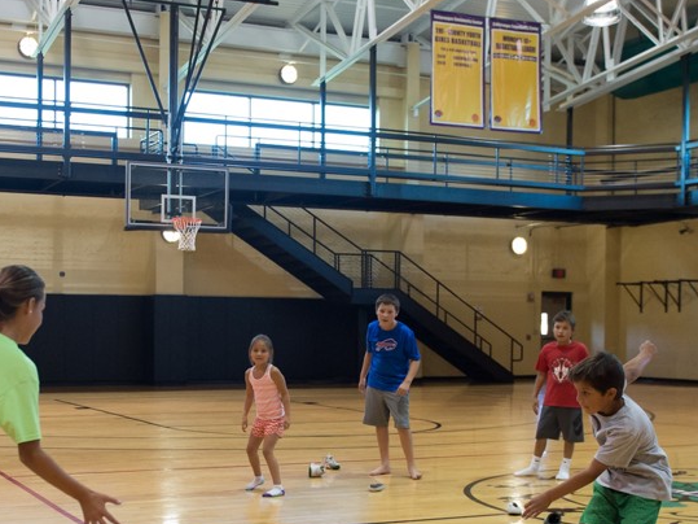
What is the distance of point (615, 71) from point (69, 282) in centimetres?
1248

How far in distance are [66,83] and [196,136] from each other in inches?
189

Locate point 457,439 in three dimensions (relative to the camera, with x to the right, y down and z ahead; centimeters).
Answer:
(135, 223, 1311)

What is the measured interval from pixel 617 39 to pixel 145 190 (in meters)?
10.7

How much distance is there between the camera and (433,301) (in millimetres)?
25968

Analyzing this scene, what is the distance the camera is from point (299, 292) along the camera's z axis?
2484cm

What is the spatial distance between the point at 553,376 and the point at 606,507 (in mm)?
4848

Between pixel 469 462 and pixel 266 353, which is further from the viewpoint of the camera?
pixel 469 462

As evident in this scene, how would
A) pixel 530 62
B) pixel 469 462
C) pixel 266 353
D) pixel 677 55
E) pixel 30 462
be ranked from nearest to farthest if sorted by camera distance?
pixel 30 462 → pixel 266 353 → pixel 469 462 → pixel 530 62 → pixel 677 55

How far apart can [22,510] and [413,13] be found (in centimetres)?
1354

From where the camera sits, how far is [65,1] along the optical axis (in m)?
18.5

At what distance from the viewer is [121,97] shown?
75.2 feet

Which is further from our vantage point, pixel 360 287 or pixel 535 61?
pixel 360 287

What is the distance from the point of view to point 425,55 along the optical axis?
26042 millimetres

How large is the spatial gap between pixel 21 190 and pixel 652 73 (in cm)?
1436

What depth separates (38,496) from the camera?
8269 mm

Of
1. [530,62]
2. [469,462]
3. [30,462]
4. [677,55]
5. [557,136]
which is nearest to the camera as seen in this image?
[30,462]

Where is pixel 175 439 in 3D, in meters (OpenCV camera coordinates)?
(-2.17, 2.20, 12.68)

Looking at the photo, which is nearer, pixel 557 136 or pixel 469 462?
pixel 469 462

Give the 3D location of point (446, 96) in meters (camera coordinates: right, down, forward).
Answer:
(1.52, -2.63, 17.43)

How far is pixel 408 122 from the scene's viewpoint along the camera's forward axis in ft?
84.0

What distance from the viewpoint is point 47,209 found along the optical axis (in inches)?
876

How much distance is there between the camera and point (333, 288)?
23.3m
